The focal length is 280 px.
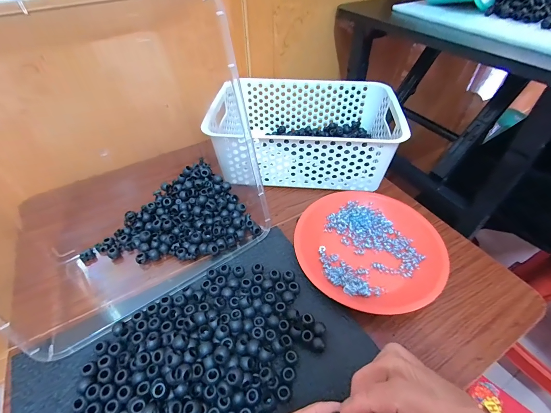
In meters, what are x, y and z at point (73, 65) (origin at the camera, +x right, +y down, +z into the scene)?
(-0.302, -0.212, 0.421)

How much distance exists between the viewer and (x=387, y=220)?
42.6 cm

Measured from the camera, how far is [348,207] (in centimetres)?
44.0

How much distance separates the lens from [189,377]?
26.7 centimetres

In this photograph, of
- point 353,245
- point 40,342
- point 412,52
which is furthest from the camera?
point 412,52

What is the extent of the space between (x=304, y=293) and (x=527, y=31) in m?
0.493

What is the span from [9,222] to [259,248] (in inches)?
17.14

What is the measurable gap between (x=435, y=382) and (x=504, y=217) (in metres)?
0.564

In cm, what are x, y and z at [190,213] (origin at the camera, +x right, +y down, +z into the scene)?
(-12.4, 1.1, 41.0)

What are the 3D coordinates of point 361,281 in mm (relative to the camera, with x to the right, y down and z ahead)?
(109, 96, 357)

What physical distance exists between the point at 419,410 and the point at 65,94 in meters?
0.581

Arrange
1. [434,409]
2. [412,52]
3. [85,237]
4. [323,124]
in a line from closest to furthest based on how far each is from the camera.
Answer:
1. [434,409]
2. [85,237]
3. [323,124]
4. [412,52]

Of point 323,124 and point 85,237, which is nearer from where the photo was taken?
point 85,237

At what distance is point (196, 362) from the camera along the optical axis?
0.282 meters

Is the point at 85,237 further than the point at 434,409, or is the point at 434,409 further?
the point at 85,237

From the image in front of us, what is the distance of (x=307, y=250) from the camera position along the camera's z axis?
0.387 meters

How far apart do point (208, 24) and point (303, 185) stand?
1.047 feet

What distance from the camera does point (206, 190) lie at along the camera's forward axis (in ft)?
1.362

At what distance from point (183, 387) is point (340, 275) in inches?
8.46

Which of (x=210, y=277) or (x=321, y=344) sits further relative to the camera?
(x=210, y=277)

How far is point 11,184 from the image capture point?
0.464m

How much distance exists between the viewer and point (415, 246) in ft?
1.295

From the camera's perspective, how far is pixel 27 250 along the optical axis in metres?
0.424
